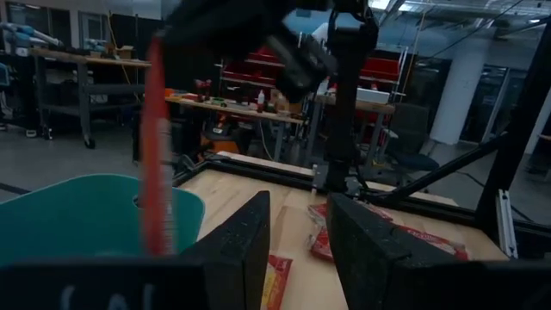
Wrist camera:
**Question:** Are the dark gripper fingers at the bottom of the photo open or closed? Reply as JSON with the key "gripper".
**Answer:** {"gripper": "open"}

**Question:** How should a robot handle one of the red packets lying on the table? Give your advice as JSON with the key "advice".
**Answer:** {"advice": "Close the fingers gently on an edge of the packet and lift slowly, so it isn't crushed or torn."}

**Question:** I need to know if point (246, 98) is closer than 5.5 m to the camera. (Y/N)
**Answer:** Y

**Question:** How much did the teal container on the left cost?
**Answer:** The photo can't show what the container cost, so I can't tell.

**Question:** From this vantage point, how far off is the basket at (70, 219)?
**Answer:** 0.35 m

